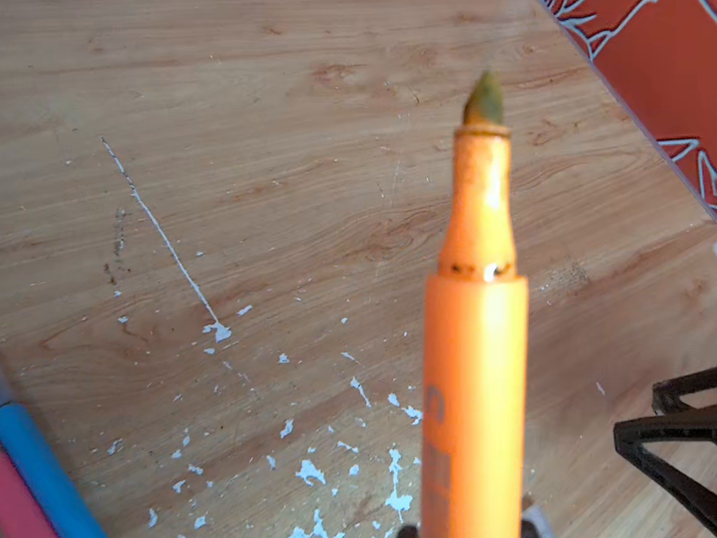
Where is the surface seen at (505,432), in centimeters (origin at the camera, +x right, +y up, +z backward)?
(2.1, -2.1, -6.4)

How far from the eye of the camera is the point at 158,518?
0.966 ft

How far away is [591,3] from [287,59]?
482 millimetres

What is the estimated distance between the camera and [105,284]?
35.7cm

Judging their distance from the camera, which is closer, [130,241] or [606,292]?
[130,241]

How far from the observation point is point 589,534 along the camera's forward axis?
0.317m

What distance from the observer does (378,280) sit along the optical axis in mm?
392

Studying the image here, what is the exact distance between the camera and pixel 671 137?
2.006 feet

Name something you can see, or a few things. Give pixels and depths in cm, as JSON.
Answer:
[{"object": "orange pen", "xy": [475, 398], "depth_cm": 6.4}]

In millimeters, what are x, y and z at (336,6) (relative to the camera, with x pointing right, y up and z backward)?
(-18, 272, -555)

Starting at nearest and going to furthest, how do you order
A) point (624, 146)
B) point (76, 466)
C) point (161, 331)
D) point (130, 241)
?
point (76, 466)
point (161, 331)
point (130, 241)
point (624, 146)

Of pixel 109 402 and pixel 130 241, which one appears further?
pixel 130 241

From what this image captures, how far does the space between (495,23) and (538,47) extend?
64 mm

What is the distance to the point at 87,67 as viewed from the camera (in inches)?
17.53

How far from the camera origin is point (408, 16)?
0.575m

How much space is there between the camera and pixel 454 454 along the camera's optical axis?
0.065 metres

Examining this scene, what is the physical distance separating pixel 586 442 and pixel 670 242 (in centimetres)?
26.1

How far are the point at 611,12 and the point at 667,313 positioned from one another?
0.451 metres
